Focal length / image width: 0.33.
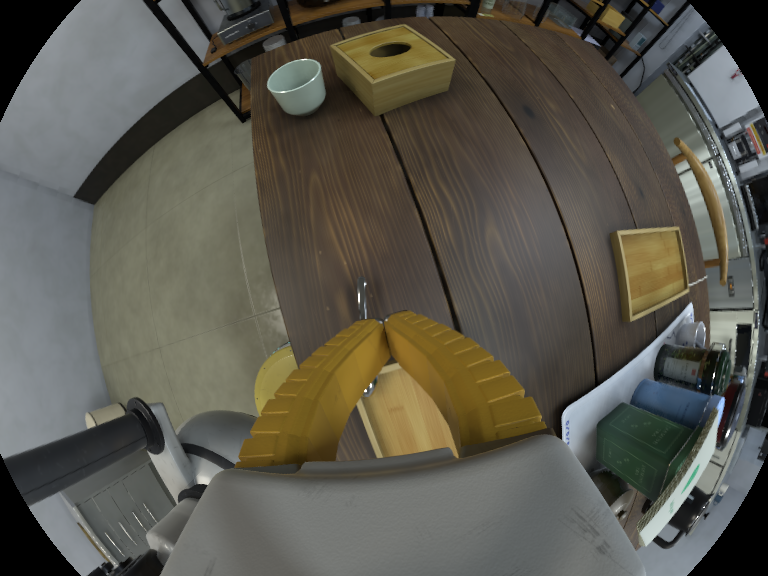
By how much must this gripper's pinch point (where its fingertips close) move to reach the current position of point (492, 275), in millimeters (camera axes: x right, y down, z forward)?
(135, -47, 132)

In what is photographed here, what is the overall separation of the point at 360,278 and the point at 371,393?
0.131 metres

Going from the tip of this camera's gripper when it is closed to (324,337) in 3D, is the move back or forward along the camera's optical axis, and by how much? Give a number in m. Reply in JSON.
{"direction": "forward", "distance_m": 0.133}

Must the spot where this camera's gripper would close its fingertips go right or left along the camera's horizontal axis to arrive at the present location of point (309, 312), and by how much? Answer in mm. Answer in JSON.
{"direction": "left", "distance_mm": 94}

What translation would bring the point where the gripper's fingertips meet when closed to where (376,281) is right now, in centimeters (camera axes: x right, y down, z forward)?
(-1.1, -3.9, 13.5)

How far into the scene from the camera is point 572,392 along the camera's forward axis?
283mm

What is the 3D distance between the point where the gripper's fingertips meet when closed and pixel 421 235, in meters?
0.173

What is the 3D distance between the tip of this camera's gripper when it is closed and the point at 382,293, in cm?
13.7

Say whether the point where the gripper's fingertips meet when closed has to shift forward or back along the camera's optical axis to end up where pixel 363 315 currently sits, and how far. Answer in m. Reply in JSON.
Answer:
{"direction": "forward", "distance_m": 0.112}

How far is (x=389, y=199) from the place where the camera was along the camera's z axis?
30.6 cm

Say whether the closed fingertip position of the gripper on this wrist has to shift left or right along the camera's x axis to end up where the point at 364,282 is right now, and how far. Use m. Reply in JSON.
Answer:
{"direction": "left", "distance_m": 0.024}

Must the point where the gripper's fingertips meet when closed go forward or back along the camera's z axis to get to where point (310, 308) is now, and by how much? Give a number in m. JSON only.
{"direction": "forward", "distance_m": 0.136}

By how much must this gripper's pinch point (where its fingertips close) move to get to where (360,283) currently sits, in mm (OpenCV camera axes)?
(-28, -36, 113)

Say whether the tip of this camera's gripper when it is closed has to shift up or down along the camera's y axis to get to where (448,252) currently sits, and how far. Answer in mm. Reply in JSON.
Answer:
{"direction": "up", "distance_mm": 75}

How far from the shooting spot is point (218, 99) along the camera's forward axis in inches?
45.41

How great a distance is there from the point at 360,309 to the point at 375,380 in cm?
8.1

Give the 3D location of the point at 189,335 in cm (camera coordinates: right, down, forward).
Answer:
(-105.4, 25.7, 106.5)

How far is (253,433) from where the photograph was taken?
0.227 feet

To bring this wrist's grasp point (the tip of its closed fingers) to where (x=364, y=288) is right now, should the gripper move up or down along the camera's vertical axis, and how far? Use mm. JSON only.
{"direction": "up", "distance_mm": 31}
